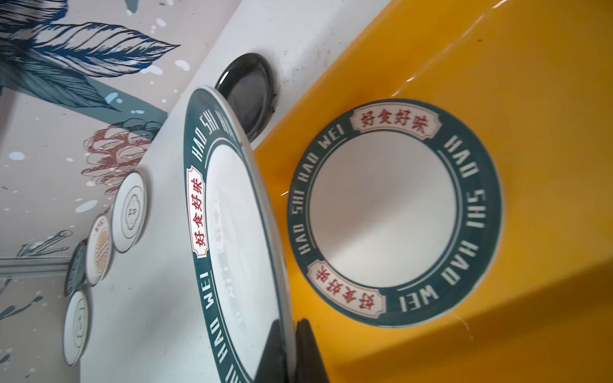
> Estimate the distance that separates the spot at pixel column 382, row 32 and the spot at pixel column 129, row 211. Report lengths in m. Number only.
0.638
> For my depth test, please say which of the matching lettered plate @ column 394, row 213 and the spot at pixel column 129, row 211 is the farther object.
spot at pixel column 129, row 211
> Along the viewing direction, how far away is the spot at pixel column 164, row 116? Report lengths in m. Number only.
0.550
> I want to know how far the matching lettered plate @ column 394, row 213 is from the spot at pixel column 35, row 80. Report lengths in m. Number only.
0.622
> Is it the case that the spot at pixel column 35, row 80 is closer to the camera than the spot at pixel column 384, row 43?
nope
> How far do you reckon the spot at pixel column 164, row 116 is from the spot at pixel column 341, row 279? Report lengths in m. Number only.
0.542
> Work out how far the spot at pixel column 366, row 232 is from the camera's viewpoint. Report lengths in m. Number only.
0.234
